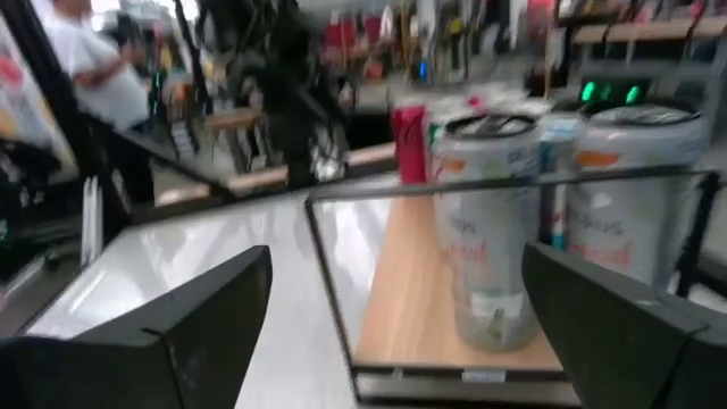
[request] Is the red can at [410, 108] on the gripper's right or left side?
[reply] Right.
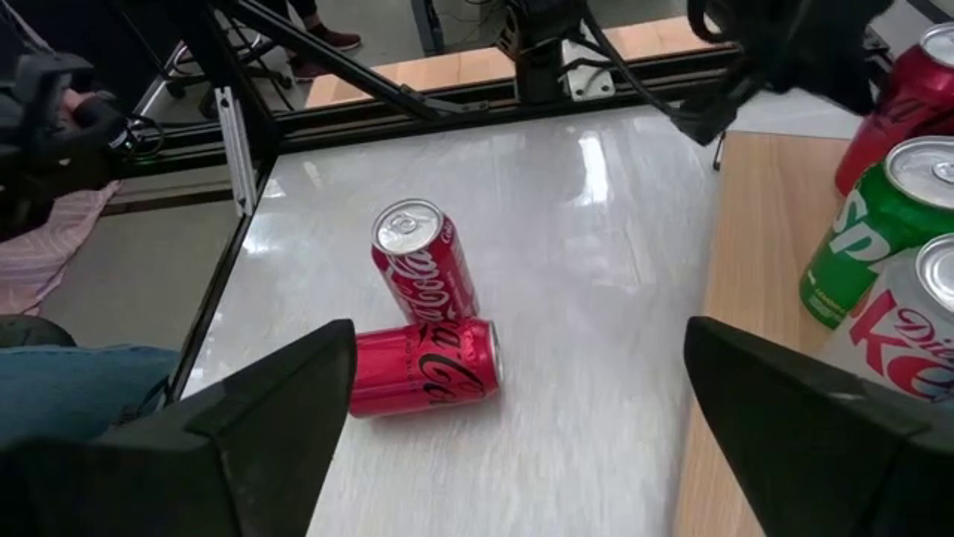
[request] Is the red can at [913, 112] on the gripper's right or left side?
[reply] Right.
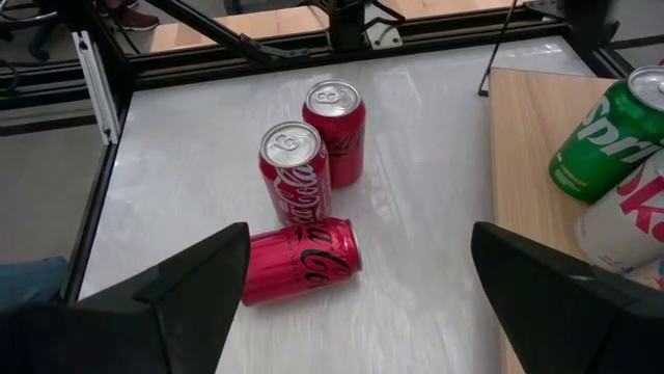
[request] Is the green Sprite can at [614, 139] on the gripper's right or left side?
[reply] Right.
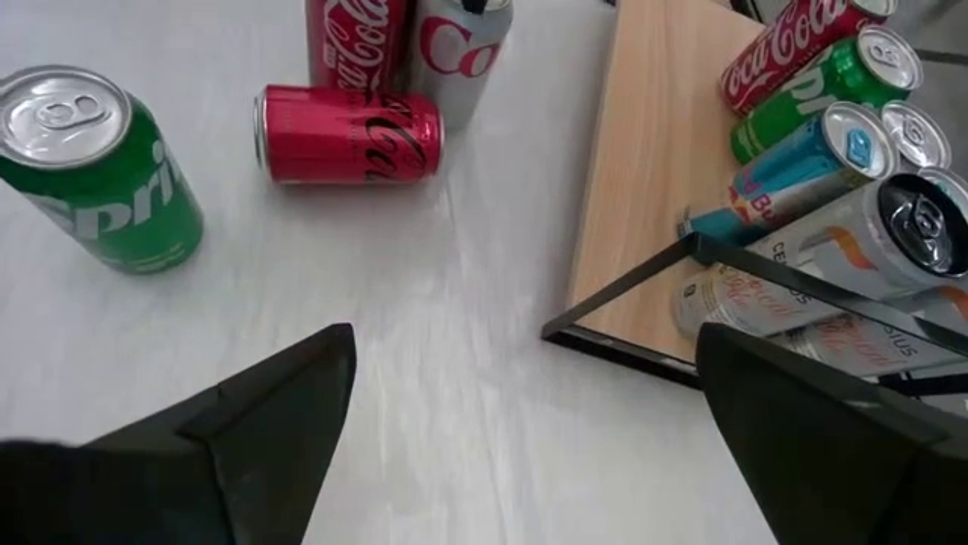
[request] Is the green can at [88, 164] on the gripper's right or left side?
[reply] Left.
